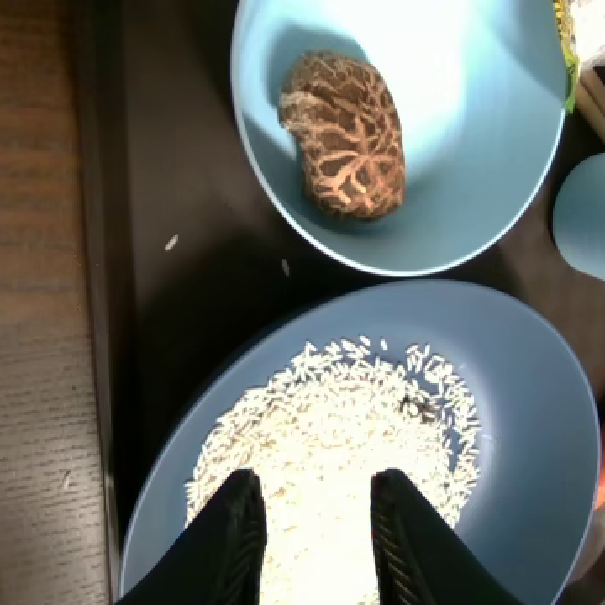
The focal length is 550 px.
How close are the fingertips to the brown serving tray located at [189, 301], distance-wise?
Distance is 4.9in.
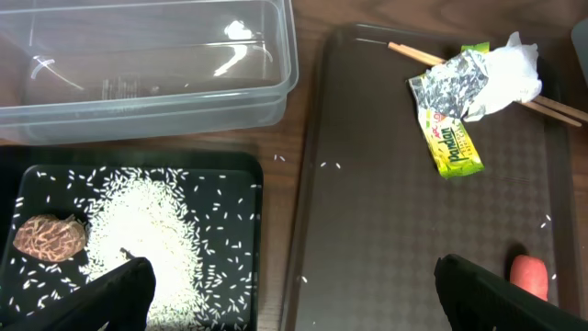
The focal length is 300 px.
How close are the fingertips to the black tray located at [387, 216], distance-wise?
Distance is 9.9in.
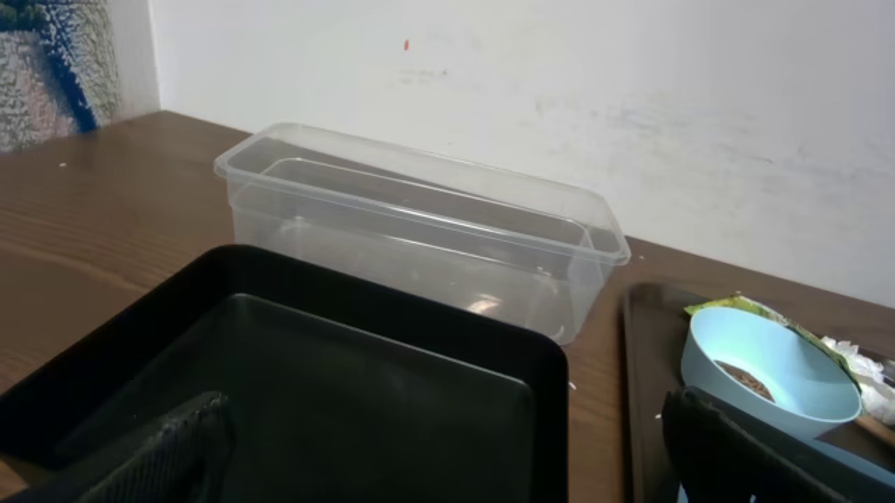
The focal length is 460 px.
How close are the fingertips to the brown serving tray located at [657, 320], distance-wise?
Distance is 16.0in.
